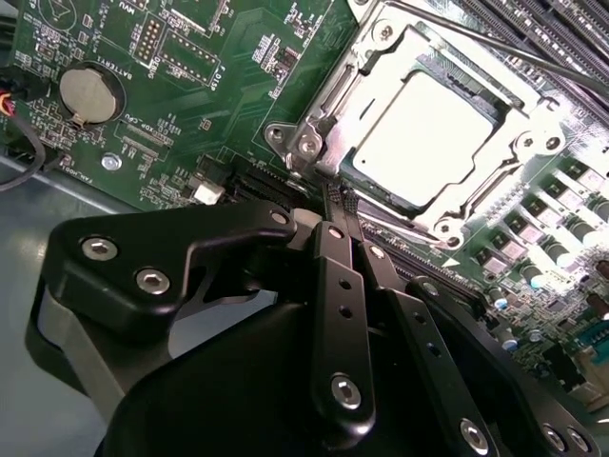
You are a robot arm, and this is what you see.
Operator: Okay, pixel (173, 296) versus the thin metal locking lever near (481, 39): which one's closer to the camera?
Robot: pixel (173, 296)
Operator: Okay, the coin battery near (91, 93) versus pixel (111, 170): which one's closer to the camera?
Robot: coin battery near (91, 93)
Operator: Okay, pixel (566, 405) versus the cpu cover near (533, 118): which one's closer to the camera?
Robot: cpu cover near (533, 118)
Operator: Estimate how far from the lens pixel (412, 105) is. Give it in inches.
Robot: 5.3
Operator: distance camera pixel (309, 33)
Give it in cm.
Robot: 13.0
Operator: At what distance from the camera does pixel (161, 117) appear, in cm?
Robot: 14.6
